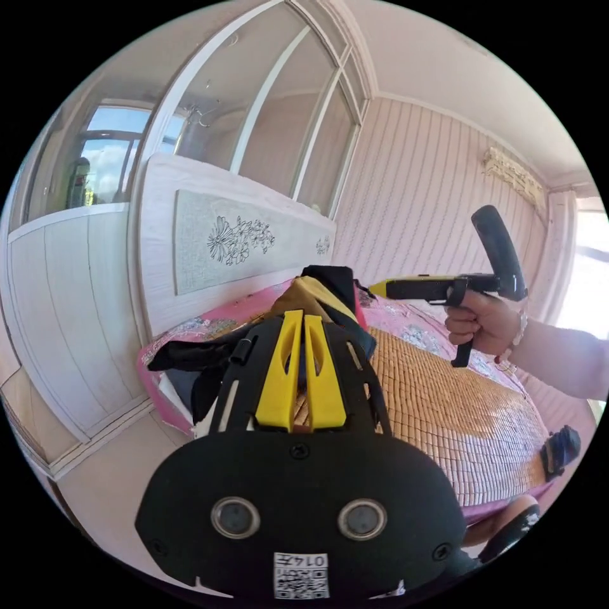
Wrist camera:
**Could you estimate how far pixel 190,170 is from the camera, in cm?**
It's roughly 37.3 cm from the lens.

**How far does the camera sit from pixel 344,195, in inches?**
I'd estimate 66.7 in.

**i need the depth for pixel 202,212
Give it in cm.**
The camera is 48.8 cm from pixel 202,212.

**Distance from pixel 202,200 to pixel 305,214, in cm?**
Roughly 80.8 cm.

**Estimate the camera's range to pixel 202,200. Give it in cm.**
That's 46.7 cm.

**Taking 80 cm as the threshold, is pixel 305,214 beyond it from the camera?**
yes

